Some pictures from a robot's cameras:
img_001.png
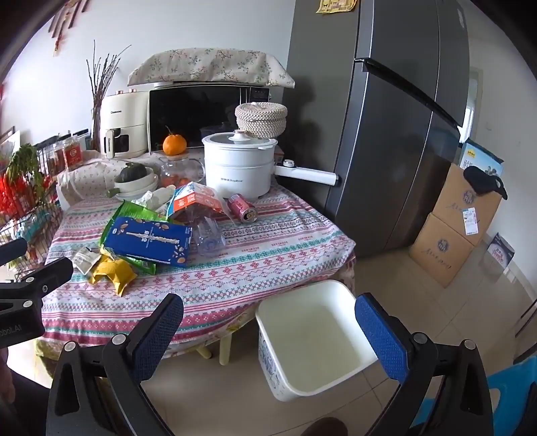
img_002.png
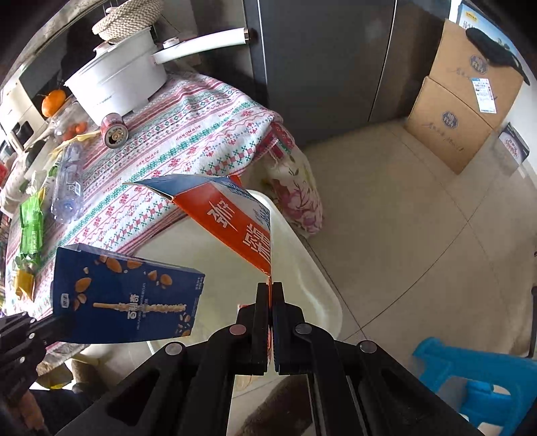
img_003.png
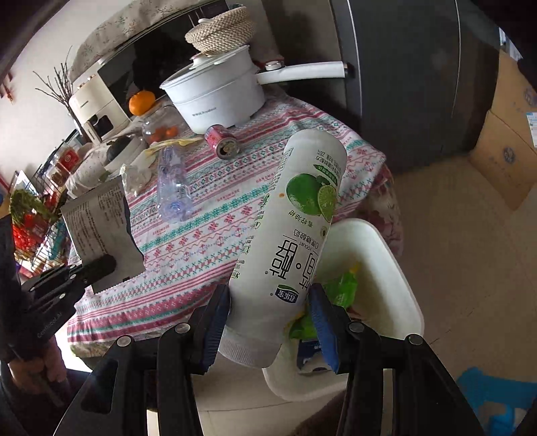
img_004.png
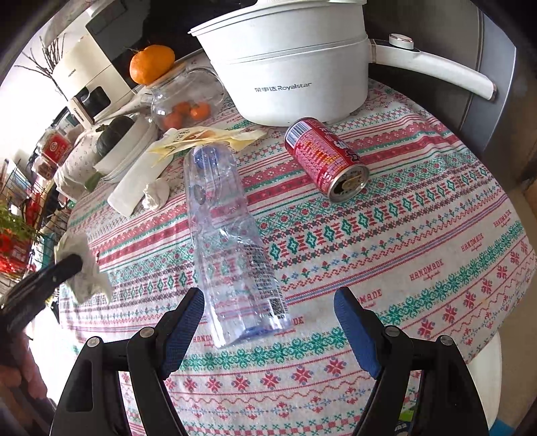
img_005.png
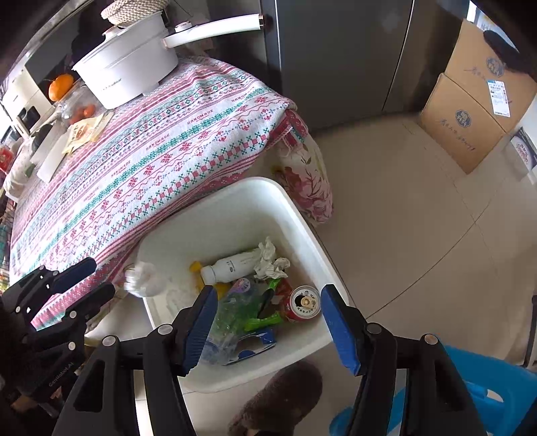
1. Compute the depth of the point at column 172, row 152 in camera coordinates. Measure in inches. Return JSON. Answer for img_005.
{"result_in": 8.9}
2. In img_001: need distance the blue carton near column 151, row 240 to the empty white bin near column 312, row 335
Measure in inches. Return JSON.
{"result_in": 17.7}
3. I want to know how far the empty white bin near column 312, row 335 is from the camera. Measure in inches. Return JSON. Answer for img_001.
{"result_in": 19.5}
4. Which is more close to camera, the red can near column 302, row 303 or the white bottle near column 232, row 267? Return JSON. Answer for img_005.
{"result": "red can"}
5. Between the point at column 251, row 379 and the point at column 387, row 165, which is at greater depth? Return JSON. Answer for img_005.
{"result": "point at column 387, row 165"}
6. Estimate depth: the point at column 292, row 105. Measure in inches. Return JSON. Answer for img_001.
{"result_in": 32.3}
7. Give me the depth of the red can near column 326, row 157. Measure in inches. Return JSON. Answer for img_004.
{"result_in": 6.3}
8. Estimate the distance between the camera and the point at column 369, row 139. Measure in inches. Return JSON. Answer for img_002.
{"result_in": 25.1}
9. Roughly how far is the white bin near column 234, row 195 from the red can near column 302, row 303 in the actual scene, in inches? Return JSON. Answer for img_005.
{"result_in": 6.8}
